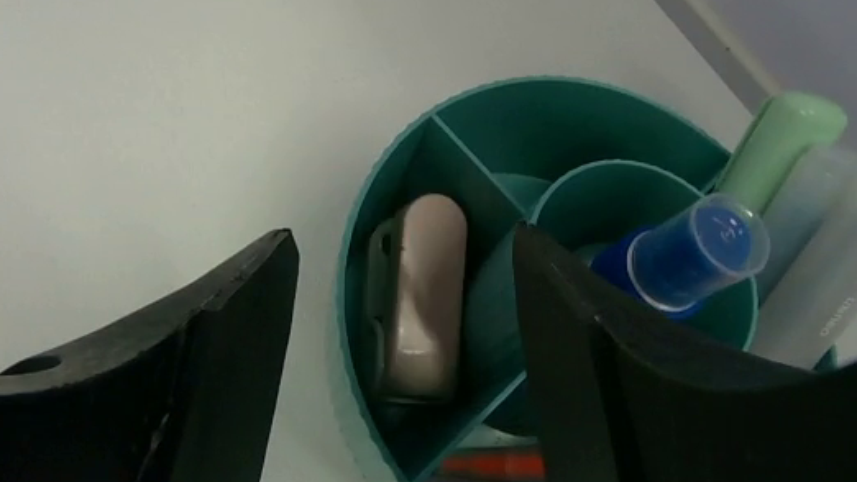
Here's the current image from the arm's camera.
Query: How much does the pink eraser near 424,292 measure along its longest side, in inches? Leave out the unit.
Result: 2.2
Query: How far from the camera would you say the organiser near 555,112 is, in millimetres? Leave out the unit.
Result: 228
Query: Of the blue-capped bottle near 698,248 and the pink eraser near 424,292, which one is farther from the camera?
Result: pink eraser
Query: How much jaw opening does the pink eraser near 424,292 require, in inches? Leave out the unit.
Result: 1.1
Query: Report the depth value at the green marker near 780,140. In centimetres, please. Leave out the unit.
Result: 18.3
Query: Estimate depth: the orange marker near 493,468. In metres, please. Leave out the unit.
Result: 0.193
